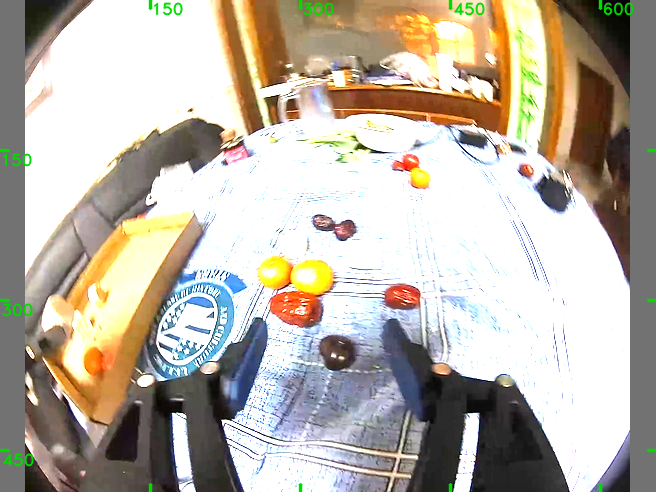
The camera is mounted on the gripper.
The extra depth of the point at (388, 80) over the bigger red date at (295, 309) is 580 mm.
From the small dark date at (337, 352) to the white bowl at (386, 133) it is 364 mm.
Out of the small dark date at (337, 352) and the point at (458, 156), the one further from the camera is the point at (458, 156).
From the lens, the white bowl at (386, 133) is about 353 mm away.
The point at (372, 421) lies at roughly 127 mm from the camera.
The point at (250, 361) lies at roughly 87 mm from the camera.
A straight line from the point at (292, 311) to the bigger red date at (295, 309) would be 3 mm long.
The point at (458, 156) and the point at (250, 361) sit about 475 mm from each other.
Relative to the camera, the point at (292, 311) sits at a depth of 177 mm.
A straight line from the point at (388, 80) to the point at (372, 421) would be 1118 mm long.
